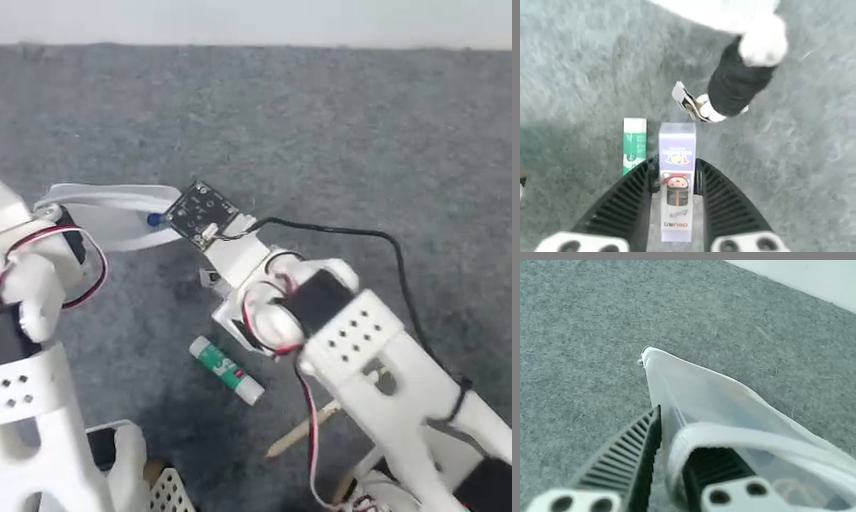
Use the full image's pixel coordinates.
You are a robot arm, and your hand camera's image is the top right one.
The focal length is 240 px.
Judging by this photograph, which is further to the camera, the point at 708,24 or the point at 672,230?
the point at 708,24

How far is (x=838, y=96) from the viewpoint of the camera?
0.769 feet

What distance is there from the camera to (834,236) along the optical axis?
0.229 m

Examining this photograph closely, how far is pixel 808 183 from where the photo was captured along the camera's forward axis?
22.8 cm

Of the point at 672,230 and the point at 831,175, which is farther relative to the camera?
the point at 831,175

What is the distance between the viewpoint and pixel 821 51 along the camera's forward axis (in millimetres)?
233

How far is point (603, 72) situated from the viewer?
21.5 centimetres

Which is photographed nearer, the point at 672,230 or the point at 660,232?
the point at 672,230

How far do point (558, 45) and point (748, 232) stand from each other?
0.721 feet

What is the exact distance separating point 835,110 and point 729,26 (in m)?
0.132

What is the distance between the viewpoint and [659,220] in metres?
0.217

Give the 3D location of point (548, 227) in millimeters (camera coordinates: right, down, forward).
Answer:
(-128, 89, 209)

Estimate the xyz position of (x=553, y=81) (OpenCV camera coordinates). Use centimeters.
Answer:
(-12.4, -4.0, 21.2)

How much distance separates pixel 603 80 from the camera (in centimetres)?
21.5

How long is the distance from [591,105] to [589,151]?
0.041 meters

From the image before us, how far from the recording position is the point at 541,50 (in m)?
0.211

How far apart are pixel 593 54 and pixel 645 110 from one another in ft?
0.222
